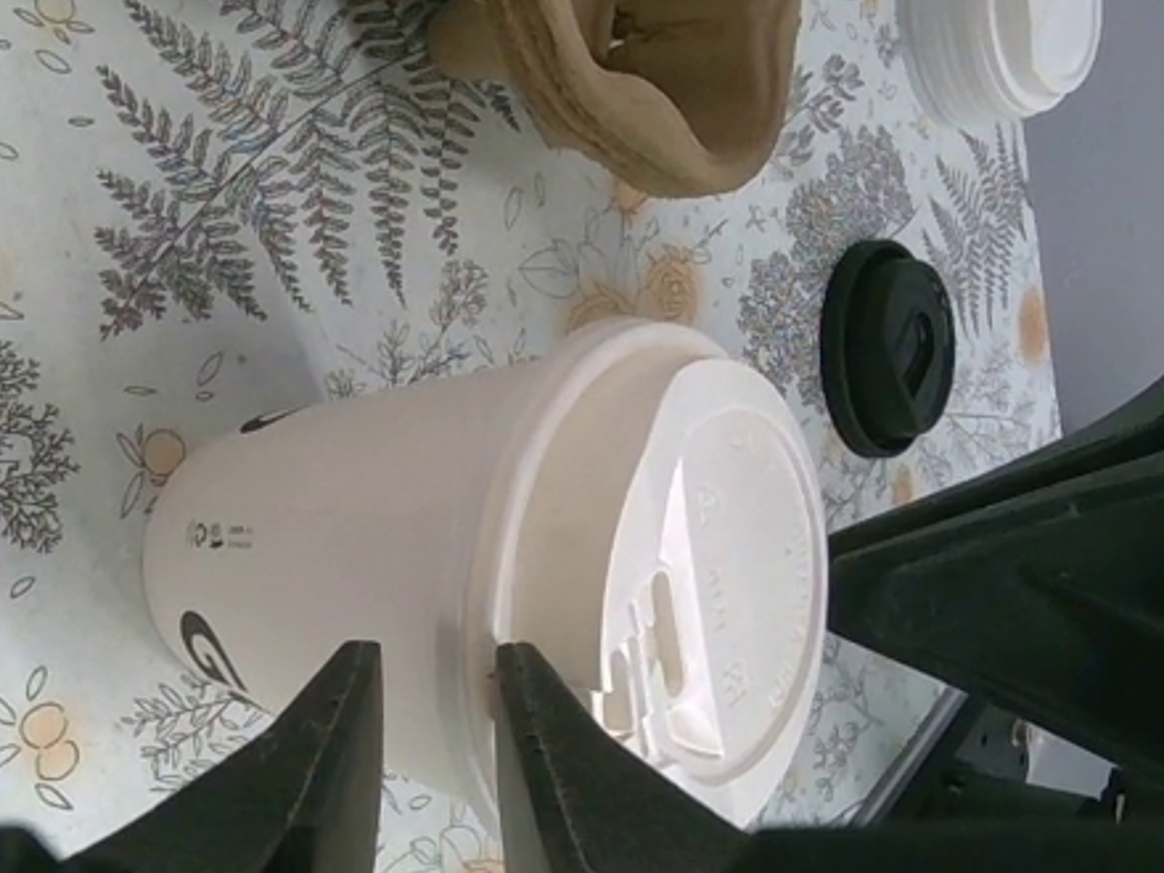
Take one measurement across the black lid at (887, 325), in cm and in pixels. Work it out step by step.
True size ≈ 8.7 cm
Edge pixels: (887, 242), (887, 456)
Apparent size = 456 - 242 = 214 px
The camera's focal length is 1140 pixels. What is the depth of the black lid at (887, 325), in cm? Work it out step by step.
Depth = focal length × true size / apparent size = 1140 × 8.7 / 214 = 46.3 cm
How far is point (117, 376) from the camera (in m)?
0.236
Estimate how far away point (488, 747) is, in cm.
15.7
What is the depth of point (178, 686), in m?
0.249
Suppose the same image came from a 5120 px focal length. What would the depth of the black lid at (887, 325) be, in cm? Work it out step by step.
Depth = focal length × true size / apparent size = 5120 × 8.7 / 214 = 208.1 cm
